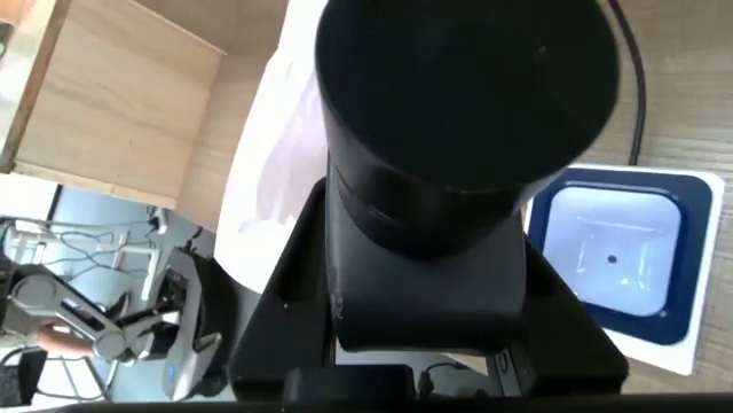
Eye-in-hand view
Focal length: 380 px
(1) Estimate how far from the lens pixel x=140, y=142 is.
A. 1297 mm B. 347 mm C. 671 mm D. 179 mm
Solution: C
(2) Find the distance between pixel x=168, y=129 and the camera.
A. 1454 mm B. 700 mm
Solution: B
(3) What's farther from the viewpoint: pixel x=175, y=52 or pixel x=687, y=153?
A. pixel x=175, y=52 B. pixel x=687, y=153
Solution: A
(4) depth from camera for pixel x=54, y=77
A. 569 mm B. 260 mm
Solution: A
(5) What's the front-to-back distance from pixel x=503, y=326 to pixel x=707, y=364, relative to the camera?
A. 98 mm B. 153 mm
Solution: B
(6) Not the pixel distance, the real one: how far is pixel x=168, y=129 from pixel x=707, y=364?
A. 789 mm B. 1198 mm
Solution: A
